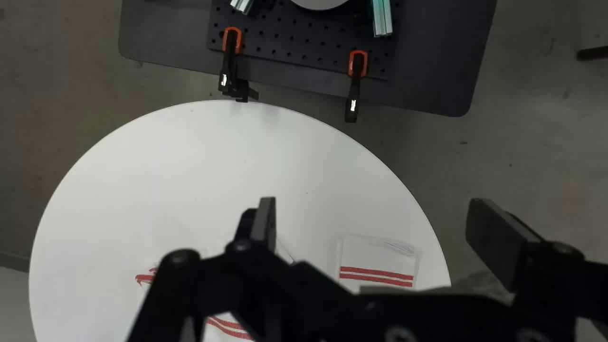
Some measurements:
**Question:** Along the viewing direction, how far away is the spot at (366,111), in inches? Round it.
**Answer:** 55

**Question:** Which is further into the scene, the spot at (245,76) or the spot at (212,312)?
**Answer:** spot at (245,76)

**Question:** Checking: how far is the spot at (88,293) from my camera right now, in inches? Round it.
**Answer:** 30

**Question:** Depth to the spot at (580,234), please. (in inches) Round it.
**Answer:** 55

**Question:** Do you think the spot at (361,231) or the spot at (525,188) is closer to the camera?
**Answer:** spot at (361,231)

